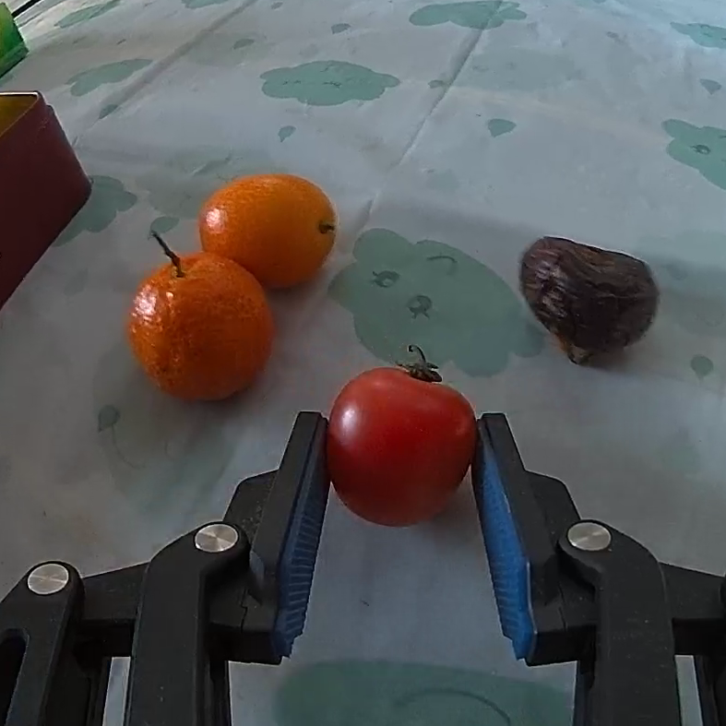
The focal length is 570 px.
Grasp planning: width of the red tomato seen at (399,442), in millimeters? 32
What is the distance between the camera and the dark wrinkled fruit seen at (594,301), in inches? 5.1
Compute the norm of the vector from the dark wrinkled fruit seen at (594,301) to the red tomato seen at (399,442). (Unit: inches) 2.4
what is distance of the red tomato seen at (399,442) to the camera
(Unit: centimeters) 10.4
